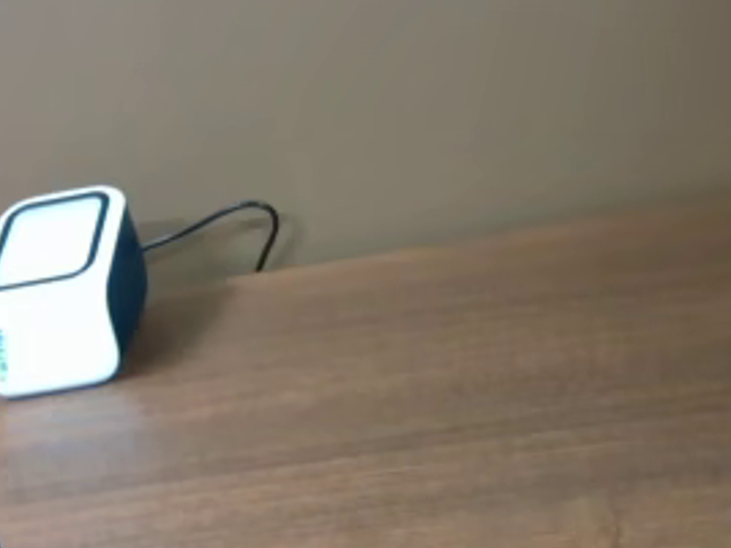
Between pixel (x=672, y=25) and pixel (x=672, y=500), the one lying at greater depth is pixel (x=672, y=25).
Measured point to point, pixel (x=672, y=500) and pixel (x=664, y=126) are 0.327 m apart.
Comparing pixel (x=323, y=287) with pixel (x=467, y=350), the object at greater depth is pixel (x=323, y=287).
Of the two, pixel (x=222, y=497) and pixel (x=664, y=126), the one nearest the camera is pixel (x=222, y=497).
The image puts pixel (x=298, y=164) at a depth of 0.637 m.
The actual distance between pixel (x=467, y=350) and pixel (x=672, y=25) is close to 0.269 m.
